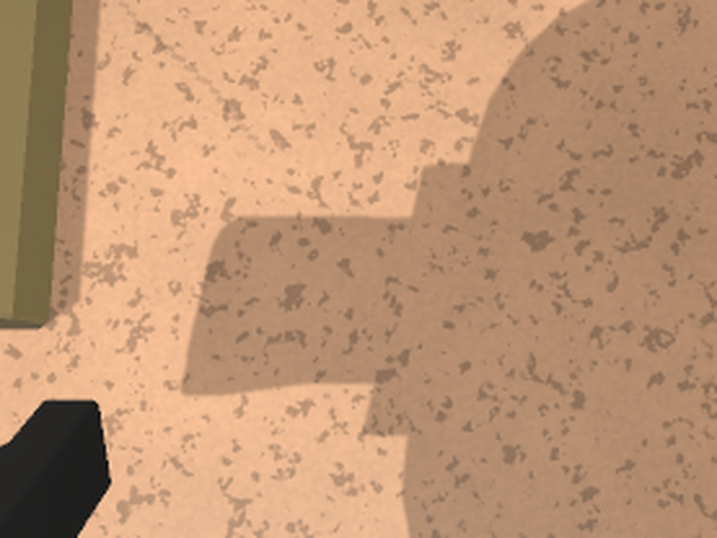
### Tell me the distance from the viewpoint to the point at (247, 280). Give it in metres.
0.151m

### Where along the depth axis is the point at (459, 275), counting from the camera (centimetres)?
14.7cm

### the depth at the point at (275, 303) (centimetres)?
15.0cm

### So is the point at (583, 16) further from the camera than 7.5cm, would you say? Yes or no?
yes

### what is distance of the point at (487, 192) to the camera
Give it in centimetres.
14.9cm

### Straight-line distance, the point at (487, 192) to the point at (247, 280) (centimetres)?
3.0cm

